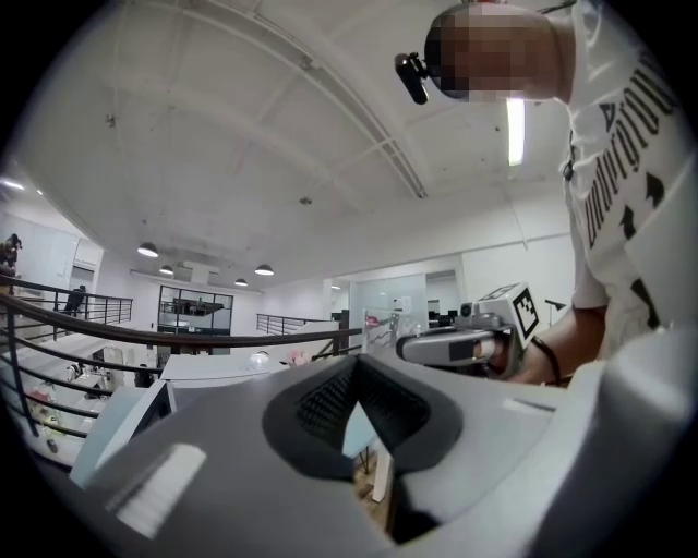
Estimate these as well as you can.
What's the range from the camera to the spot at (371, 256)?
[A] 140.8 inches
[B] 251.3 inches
[A]
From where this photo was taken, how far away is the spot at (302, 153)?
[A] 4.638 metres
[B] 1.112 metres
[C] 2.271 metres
[C]
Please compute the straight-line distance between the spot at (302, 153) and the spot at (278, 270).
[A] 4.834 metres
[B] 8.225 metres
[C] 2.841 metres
[A]
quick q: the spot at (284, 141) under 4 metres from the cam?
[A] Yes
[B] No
[A]
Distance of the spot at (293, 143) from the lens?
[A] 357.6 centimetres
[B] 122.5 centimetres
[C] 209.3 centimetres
[C]
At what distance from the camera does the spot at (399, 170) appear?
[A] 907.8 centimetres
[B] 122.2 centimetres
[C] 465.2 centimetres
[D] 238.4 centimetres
[D]
